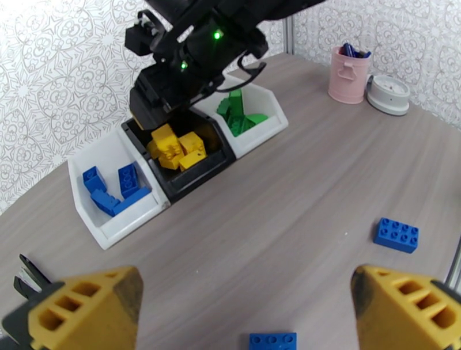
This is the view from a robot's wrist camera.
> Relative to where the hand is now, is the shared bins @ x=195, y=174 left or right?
left
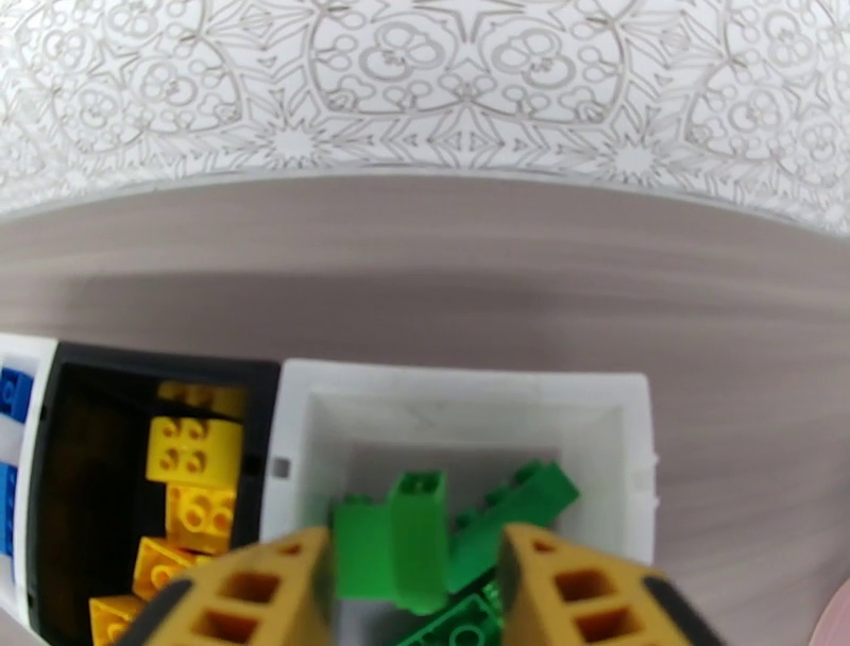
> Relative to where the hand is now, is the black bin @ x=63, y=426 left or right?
left
